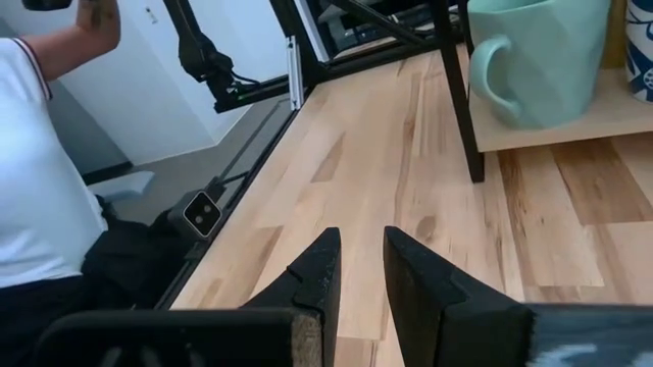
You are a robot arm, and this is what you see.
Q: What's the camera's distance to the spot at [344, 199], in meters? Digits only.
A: 0.364
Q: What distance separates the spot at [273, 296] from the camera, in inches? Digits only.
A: 2.4
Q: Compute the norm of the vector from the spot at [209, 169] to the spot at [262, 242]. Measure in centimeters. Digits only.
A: 242.0
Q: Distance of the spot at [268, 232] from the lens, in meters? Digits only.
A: 0.368
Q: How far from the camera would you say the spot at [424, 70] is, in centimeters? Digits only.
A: 55.3
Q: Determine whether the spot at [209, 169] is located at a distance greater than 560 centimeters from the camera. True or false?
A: False.
